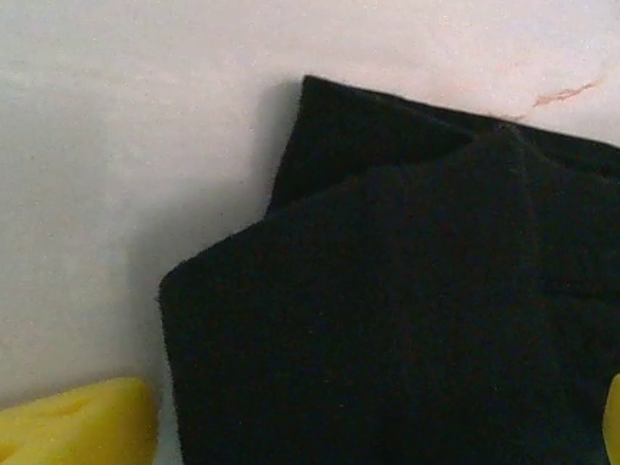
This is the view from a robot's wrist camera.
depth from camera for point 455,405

8.7 centimetres

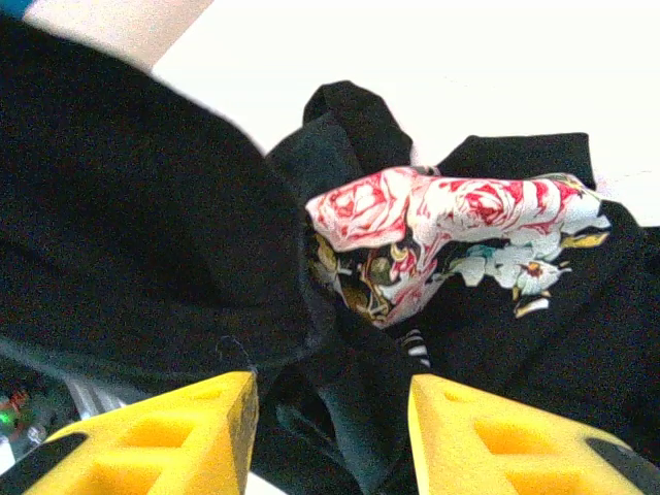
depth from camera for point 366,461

17.4 centimetres

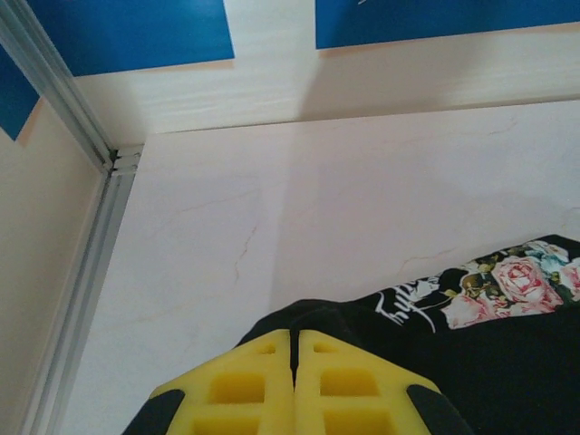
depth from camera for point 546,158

54.5 centimetres

